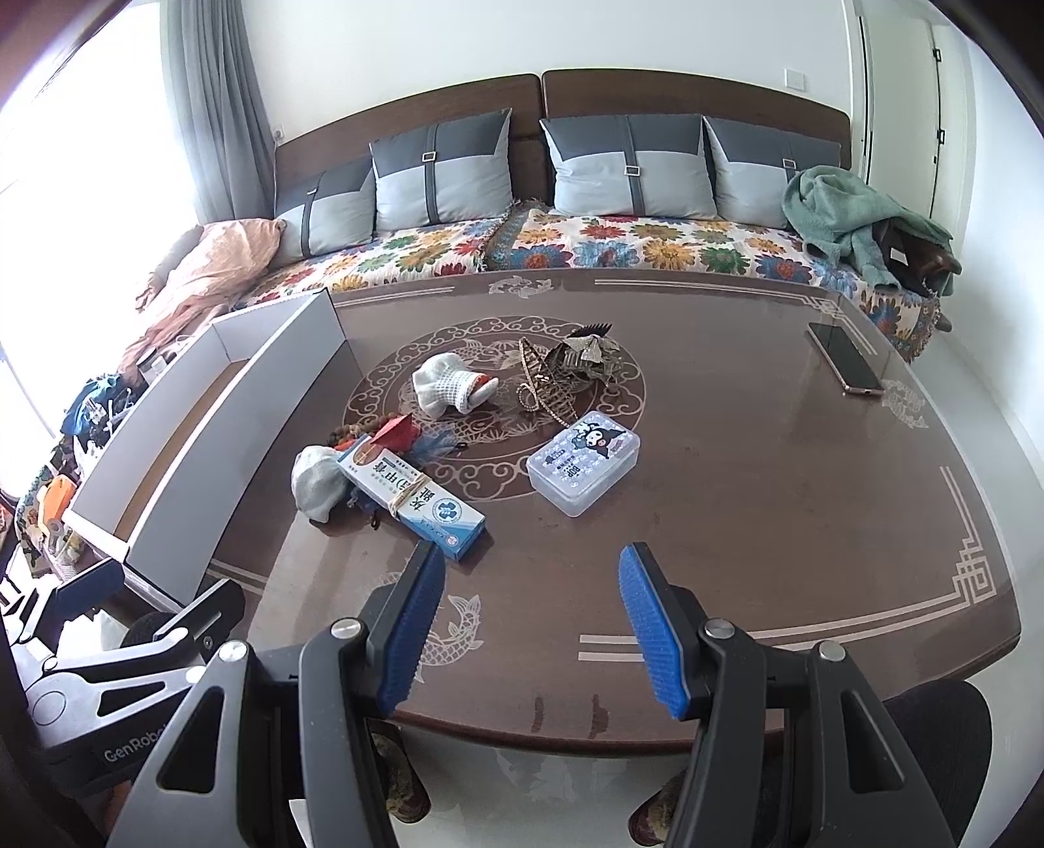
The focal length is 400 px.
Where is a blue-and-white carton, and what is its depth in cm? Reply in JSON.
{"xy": [412, 499], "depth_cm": 32.0}
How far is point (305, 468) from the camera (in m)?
0.34
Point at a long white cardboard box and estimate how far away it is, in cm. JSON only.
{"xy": [216, 451], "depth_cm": 34.9}
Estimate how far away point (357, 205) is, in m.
1.27
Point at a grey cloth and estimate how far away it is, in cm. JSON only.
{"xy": [314, 480], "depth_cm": 33.5}
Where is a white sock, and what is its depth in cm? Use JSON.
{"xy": [451, 385], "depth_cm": 41.5}
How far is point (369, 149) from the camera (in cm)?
122.4
